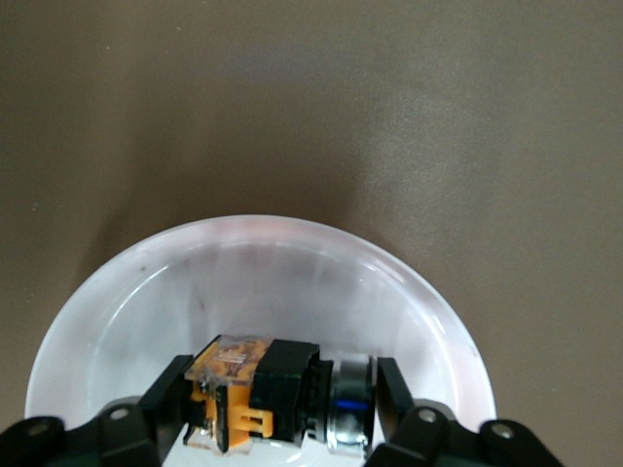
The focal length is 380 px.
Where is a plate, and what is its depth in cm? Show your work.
Pixel: (284, 277)
Edge pixels: (54, 321), (462, 323)
Span in the image = sqrt((462 - 54)^2 + (323 - 321)^2) = 408 px
Real span: about 16.1 cm
Distance = focal length * real span / span in the image = 380 * 16.1 / 408 = 15.0 cm
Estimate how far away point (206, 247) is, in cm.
14.8
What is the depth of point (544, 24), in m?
0.139
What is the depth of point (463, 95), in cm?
14.3
